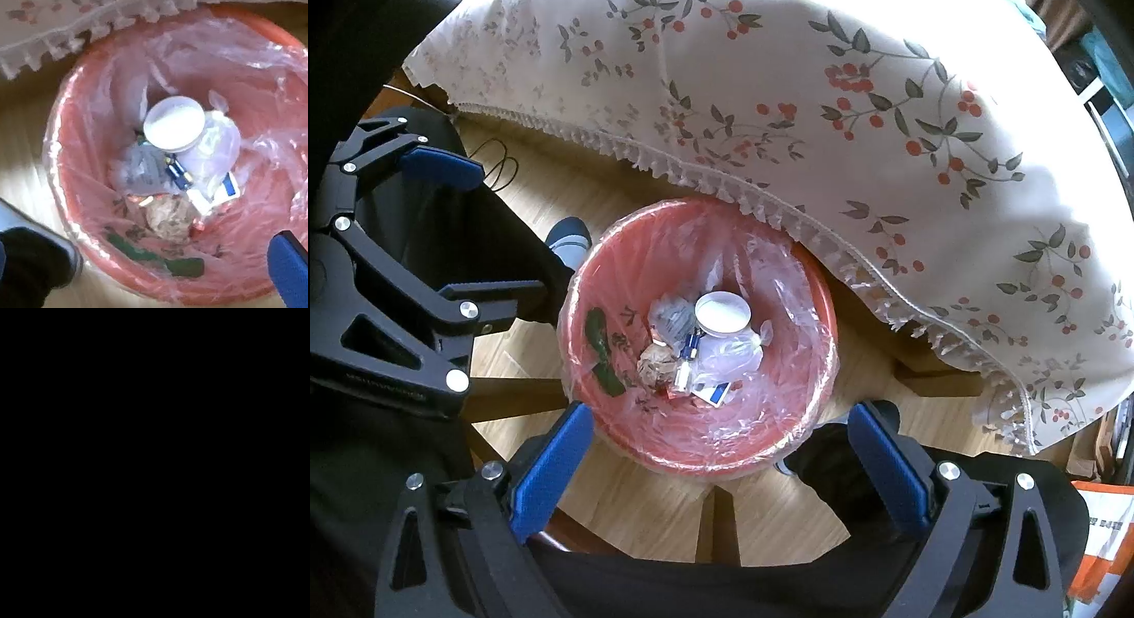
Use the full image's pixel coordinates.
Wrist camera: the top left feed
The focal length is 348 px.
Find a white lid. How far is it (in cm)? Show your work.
Position in the image: (173, 123)
Edge pixels: (160, 149), (188, 97)
Apparent size = √((188 - 160)² + (149 - 97)²) = 59 px
Real size ≈ 8.7 cm
Distance = focal length · real size / apparent size = 348 · 8.7 / 59 = 51.3 cm
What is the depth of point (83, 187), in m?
0.33
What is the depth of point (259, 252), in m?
0.36
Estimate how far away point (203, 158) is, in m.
0.50
